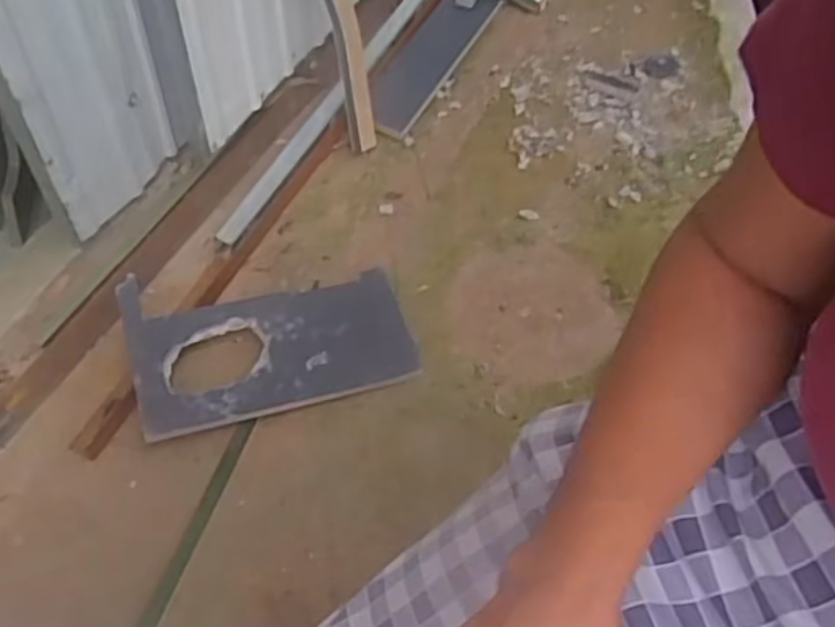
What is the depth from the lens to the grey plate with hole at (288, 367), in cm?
112.1
